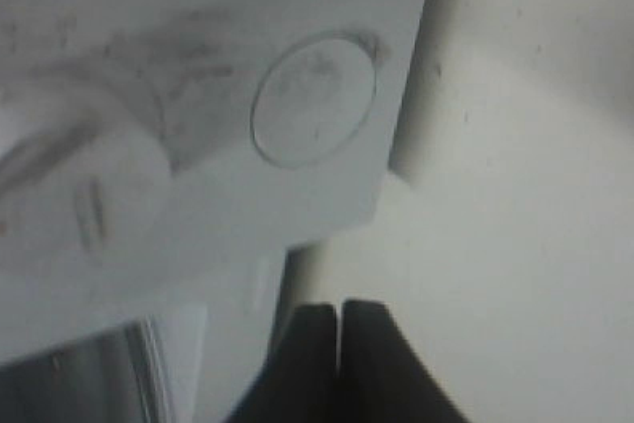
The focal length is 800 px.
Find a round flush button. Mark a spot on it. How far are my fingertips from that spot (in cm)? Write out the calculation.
Where the fingertips would meet: at (334, 361), depth ≈ 12.0 cm
Round flush button: at (312, 101), depth ≈ 18.5 cm
Ahead = object depth - fingertip depth = 18.5 - 12.0 = 6.5 cm
Right of the fingertips ≈ -0.5 cm
Down from the fingertips ≈ -4.3 cm
Total distance = √(ahead² + right² + down²) = √(6.5² + (-0.5)² + (-4.3)²) = 7.8 cm
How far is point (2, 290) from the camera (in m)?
0.162
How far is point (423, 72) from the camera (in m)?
0.221
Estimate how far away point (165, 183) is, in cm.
15.3
